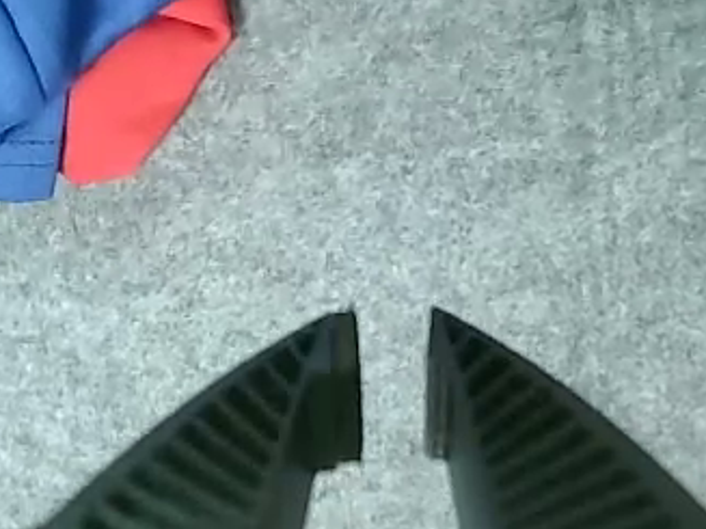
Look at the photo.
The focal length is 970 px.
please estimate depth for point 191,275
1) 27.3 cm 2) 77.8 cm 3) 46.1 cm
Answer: 1
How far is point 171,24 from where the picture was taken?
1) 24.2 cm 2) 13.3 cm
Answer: 1
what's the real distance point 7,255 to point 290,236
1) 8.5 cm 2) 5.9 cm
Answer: 1
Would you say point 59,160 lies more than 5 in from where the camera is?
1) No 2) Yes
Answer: 2
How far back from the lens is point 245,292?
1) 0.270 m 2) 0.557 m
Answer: 1
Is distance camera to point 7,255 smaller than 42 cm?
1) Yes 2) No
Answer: 1
